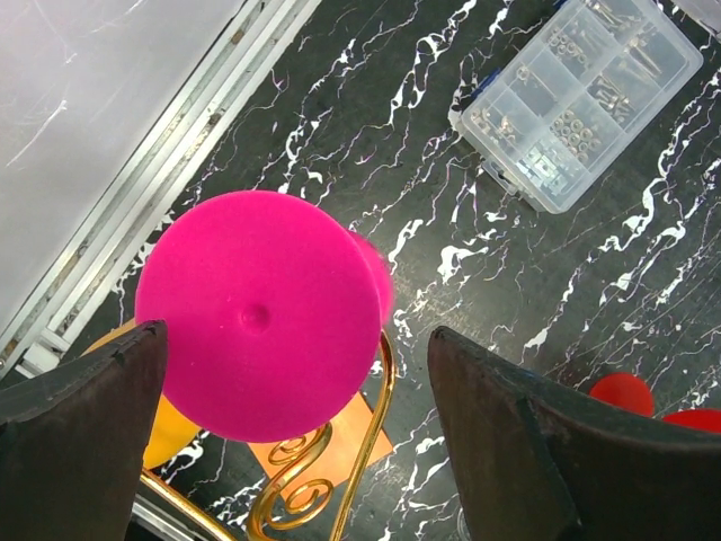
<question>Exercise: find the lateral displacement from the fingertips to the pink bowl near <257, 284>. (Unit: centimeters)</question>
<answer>Left by 1.1 cm</answer>
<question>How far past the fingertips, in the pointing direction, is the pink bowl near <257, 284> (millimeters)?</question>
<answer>8 mm</answer>
